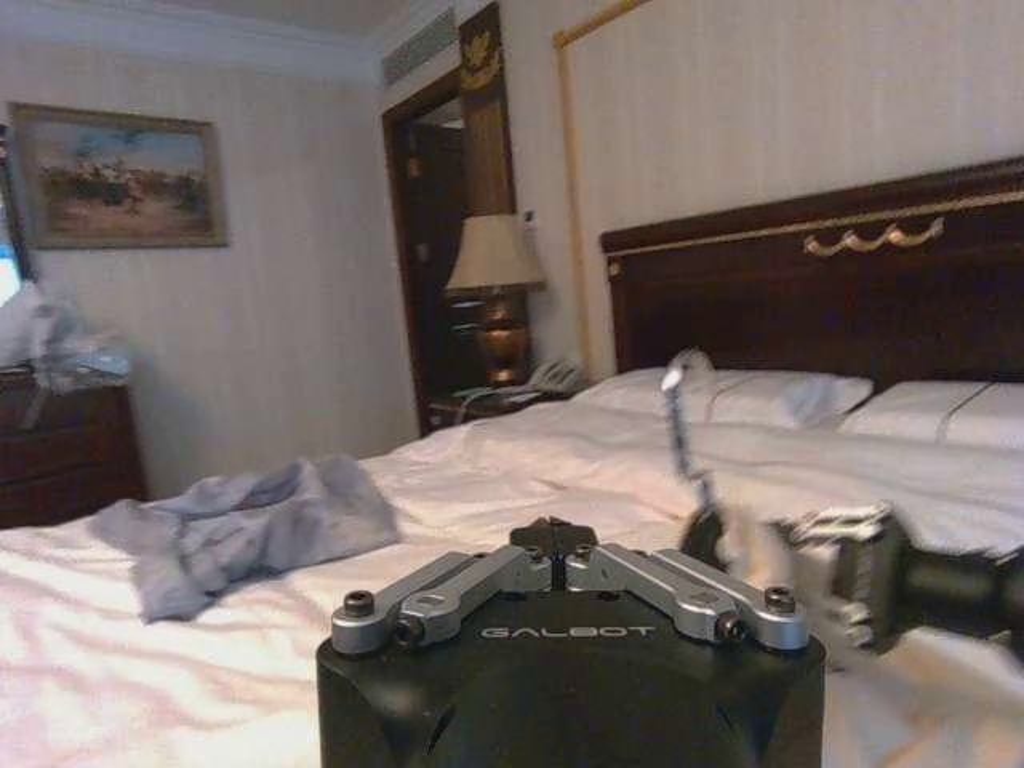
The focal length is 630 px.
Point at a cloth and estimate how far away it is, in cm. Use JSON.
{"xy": [229, 532], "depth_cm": 94.7}
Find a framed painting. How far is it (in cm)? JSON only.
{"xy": [116, 180], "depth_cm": 293.2}
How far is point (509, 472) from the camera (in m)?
1.41
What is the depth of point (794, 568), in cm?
44.5
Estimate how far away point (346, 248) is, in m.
3.67
